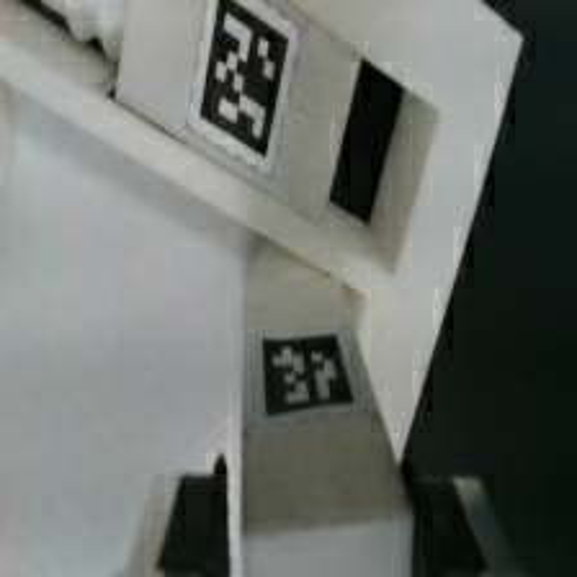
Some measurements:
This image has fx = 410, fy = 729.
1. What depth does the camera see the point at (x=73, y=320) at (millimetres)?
151mm, roughly.
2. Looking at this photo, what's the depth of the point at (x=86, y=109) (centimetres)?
Depth: 11.0cm.
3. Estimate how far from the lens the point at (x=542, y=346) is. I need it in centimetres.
I'd estimate 18.0cm.
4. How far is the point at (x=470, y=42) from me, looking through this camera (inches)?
About 4.7in from the camera.
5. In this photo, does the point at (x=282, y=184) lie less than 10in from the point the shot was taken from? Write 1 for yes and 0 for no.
1
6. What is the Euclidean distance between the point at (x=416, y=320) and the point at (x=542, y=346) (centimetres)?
Somewhere around 8.1cm.
